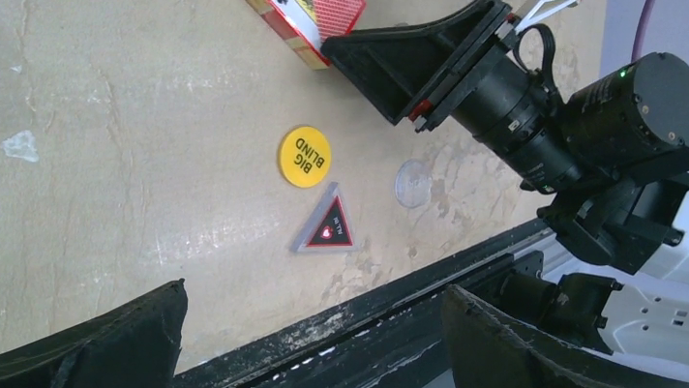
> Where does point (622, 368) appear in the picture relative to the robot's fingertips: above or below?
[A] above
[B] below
B
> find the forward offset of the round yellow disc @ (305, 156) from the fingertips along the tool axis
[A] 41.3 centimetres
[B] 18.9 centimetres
B
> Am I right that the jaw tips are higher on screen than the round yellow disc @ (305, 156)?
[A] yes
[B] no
B
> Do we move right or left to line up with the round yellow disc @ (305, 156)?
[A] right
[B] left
B
